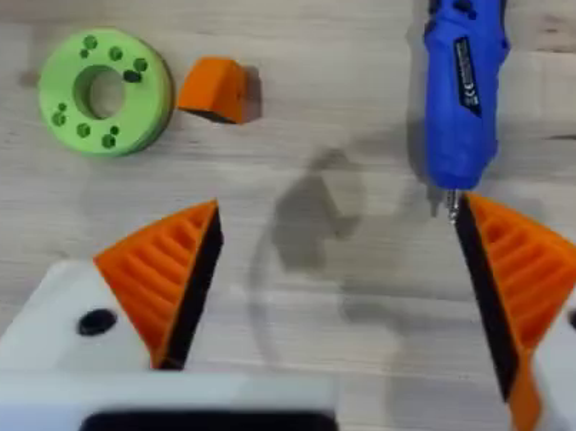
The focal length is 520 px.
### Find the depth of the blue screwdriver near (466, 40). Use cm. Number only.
32.7

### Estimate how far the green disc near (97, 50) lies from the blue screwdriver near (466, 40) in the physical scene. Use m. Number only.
0.247

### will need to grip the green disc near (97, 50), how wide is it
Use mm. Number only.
91

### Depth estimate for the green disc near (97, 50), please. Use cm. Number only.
35.8

